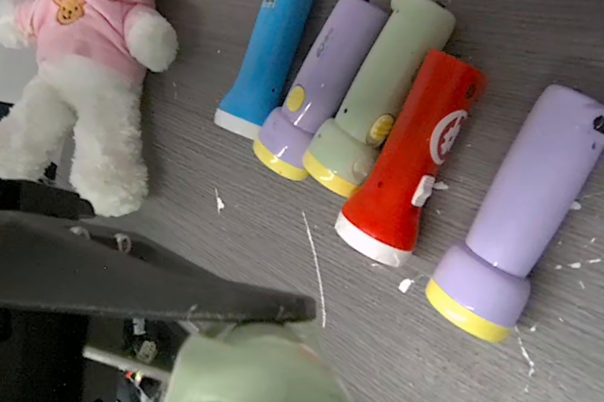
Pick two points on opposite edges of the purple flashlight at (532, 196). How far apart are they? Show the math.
Real span ~ 12.0 cm
Edges: (458, 326), (589, 98)
Span in pixels = sqrt((589 - 458)**2 + (326 - 98)**2) = 263 px
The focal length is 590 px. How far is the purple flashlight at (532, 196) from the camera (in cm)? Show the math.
Distance from the camera = focal length * real span / span in pixels = 590 * 12.0 / 263 = 26.9 cm
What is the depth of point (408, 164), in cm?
33.3
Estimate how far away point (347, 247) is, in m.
0.406
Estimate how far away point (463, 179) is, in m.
0.348
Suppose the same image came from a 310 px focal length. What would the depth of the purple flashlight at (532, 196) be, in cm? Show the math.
Distance from the camera = focal length * real span / span in pixels = 310 * 12.0 / 263 = 14.1 cm
